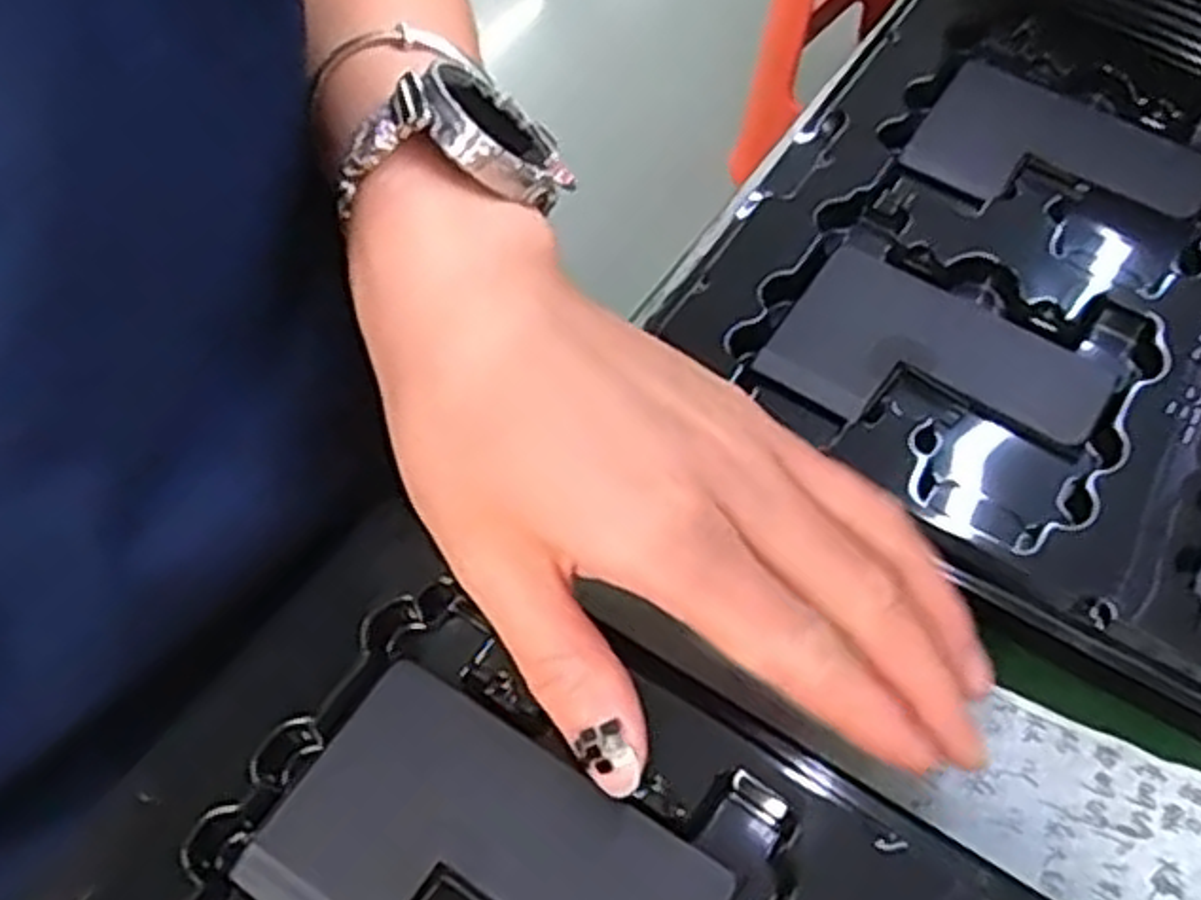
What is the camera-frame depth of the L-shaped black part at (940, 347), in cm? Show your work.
Edges: (790, 307), (1086, 441)
Physical size across the line of sight ≈ 9.8 cm
Size in the image = √((1086 - 790)² + (441 - 307)²) = 325 px
Focal length ≈ 1080 px
Distance from the camera = focal length · physical size / size in the image = 1080 · 9.8 / 325 = 32.6 cm
